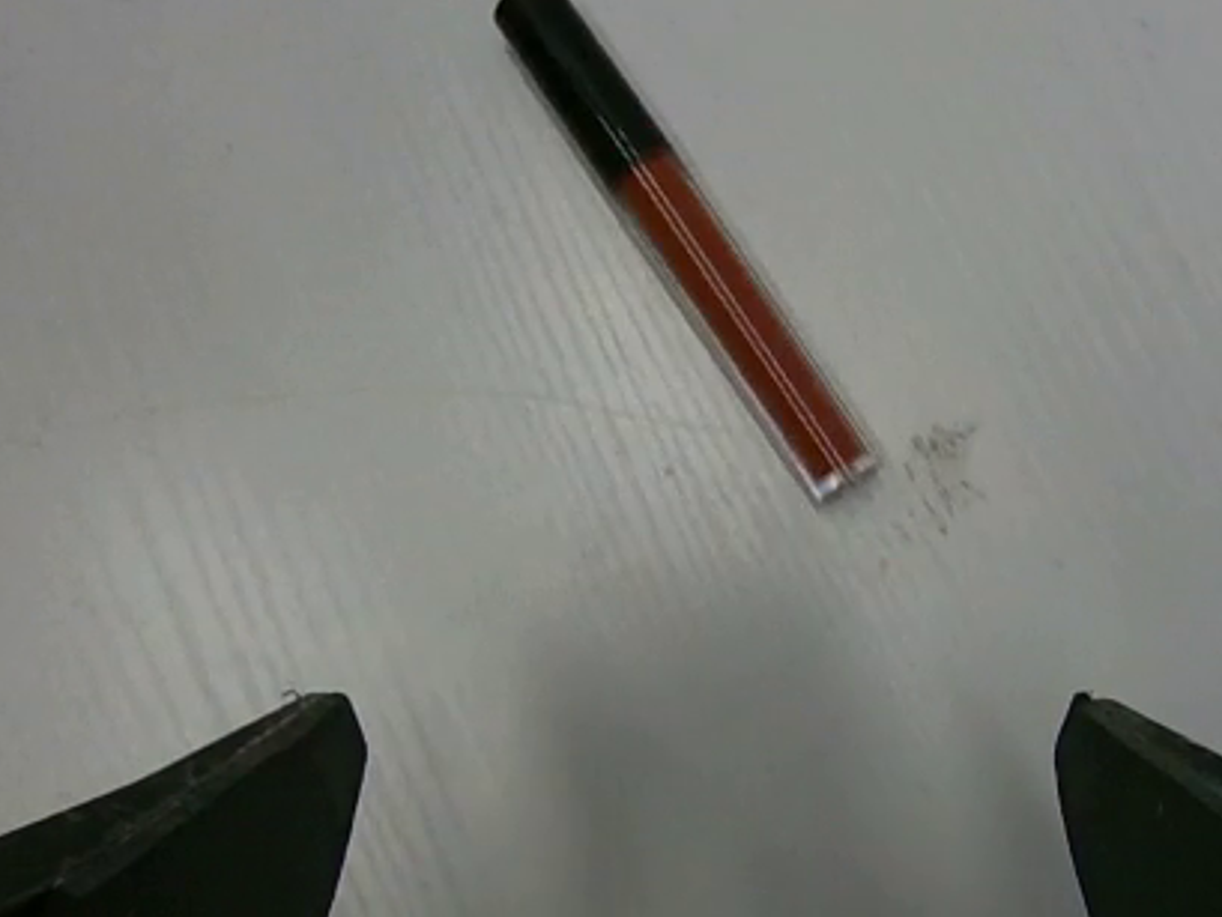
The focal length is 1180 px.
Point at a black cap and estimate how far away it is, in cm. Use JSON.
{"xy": [578, 73], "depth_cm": 19.8}
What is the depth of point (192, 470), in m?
0.205
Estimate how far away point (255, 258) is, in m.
0.207
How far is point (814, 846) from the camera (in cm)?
20.1
